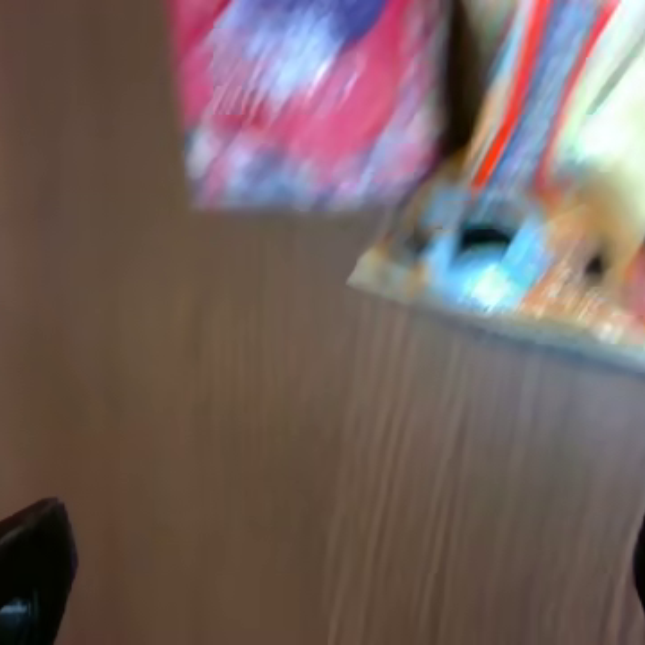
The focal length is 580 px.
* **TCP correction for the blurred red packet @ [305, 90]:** 2.1 cm to the left / 5.8 cm up
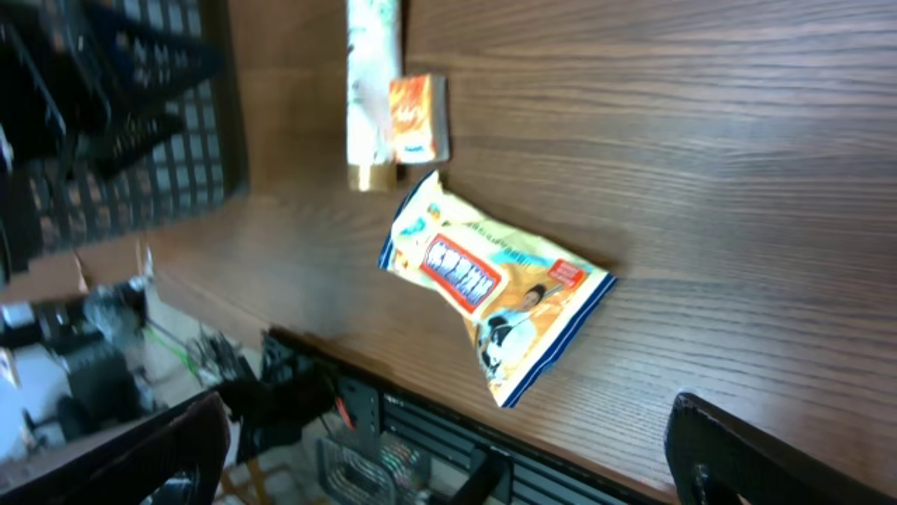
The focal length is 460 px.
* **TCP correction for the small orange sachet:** 2.5 cm to the left / 1.0 cm up
